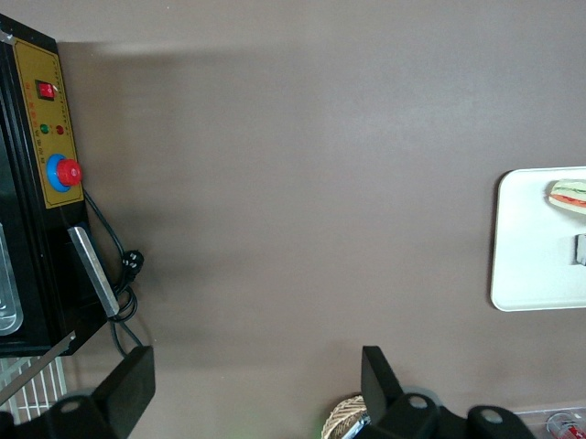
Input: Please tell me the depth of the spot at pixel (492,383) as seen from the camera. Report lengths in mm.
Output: The camera is 688 mm from the spot at pixel (492,383).
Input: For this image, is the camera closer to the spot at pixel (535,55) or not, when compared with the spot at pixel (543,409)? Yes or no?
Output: Yes
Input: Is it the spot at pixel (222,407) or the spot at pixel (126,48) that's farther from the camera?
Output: The spot at pixel (222,407), by depth.
